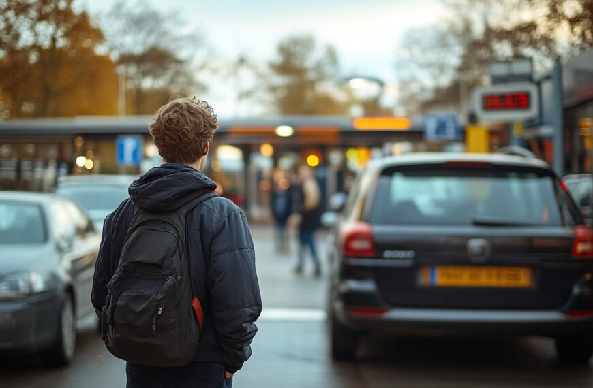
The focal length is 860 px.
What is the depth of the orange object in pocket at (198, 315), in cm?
282.6
